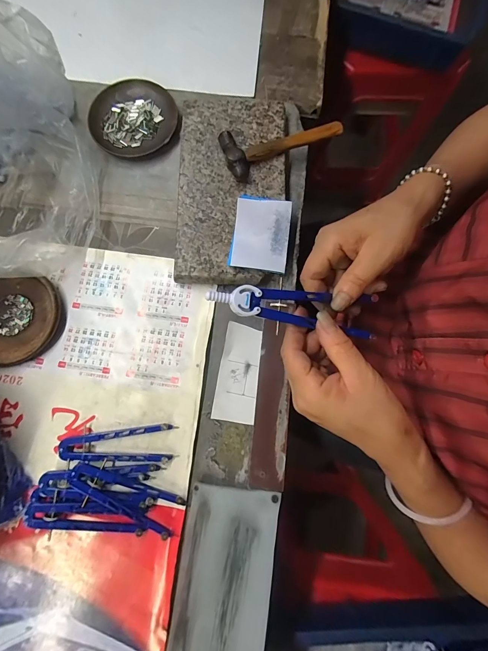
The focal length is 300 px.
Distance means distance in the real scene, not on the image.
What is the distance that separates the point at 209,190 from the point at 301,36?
1.007 ft

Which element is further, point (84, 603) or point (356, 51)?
point (356, 51)

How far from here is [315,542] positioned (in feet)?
3.041

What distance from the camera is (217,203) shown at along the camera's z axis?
13.99 inches

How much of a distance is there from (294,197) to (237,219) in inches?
3.44

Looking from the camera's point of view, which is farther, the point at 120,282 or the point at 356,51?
the point at 356,51

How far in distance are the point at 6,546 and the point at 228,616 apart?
0.792 feet

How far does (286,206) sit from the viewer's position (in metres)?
0.354

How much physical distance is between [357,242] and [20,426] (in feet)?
1.332

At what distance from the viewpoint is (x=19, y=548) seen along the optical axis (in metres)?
0.334

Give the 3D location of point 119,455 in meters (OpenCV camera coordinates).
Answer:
(-0.140, 0.139, 0.345)

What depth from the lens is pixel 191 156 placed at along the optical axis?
0.360 metres

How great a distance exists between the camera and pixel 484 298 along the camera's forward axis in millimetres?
222

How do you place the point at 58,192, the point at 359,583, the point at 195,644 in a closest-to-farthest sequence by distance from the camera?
the point at 195,644 < the point at 58,192 < the point at 359,583

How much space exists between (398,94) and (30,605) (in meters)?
1.022

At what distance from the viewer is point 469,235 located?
24.2 cm

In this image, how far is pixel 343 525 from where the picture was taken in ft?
3.096

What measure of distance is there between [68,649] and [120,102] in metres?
0.635

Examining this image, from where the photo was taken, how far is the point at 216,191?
0.357 m

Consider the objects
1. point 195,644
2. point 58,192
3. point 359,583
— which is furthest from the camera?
point 359,583

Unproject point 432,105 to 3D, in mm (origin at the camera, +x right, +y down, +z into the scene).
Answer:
(434, -513, 673)

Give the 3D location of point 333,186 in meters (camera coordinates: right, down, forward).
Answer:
(0.274, -0.440, 0.913)
